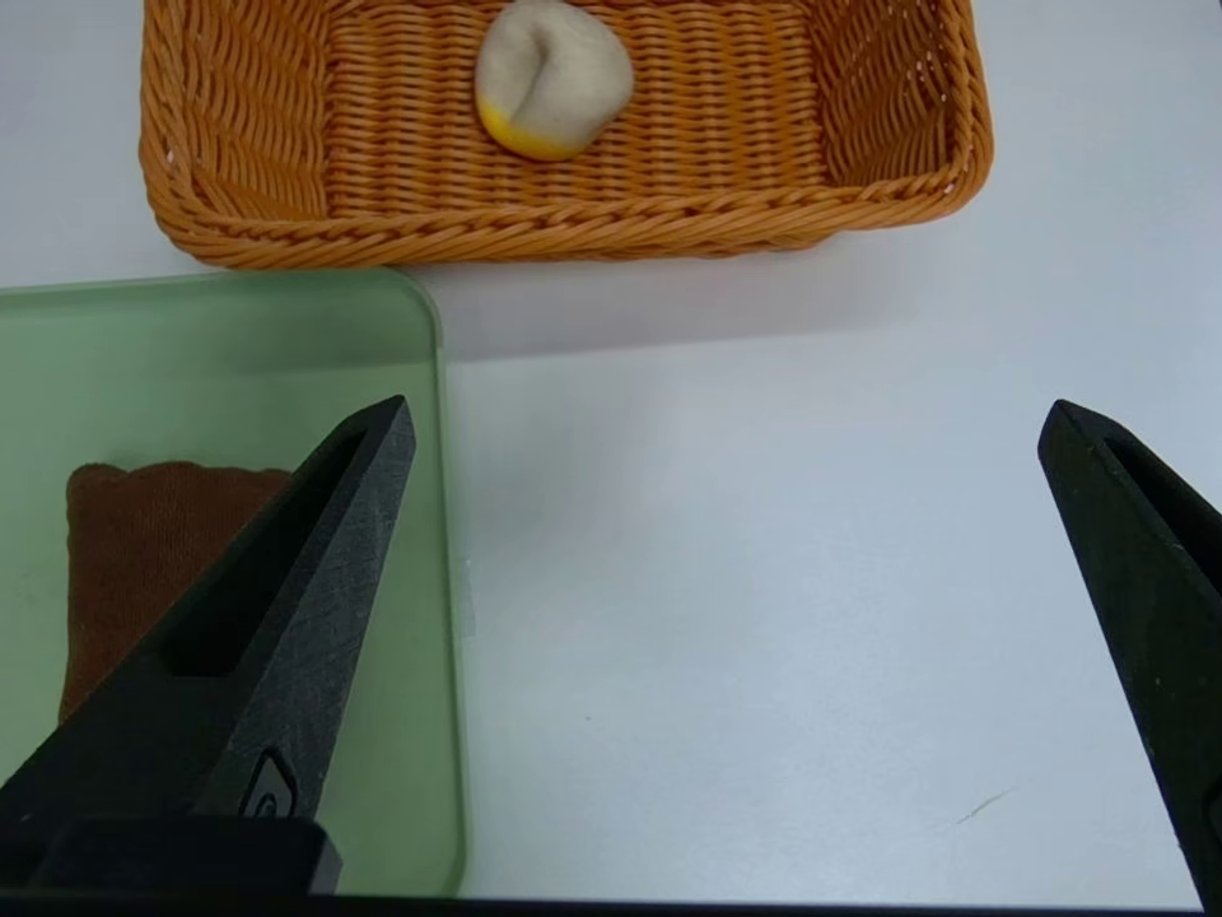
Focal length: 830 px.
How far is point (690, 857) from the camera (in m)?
0.317
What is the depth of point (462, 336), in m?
0.361
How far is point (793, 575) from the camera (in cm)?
34.6
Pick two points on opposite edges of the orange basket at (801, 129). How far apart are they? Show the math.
Physical span ≈ 29.2 cm
Opposite edges: (143, 134), (990, 134)
Span in the image = 990 - 143 = 847 px
